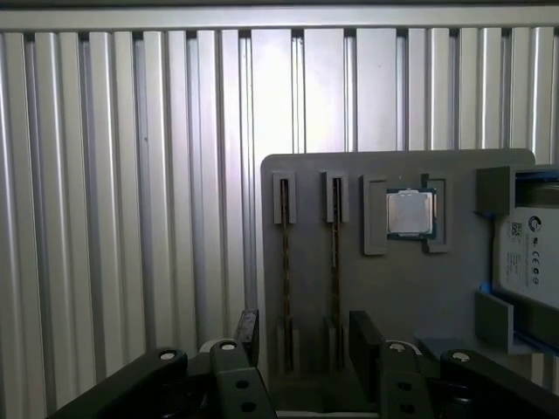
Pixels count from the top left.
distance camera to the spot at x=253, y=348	12 centimetres
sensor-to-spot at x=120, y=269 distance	26 centimetres
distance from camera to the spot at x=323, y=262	26 centimetres
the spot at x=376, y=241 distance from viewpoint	25 centimetres
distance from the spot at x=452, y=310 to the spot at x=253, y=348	20 centimetres
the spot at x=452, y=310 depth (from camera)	26 centimetres
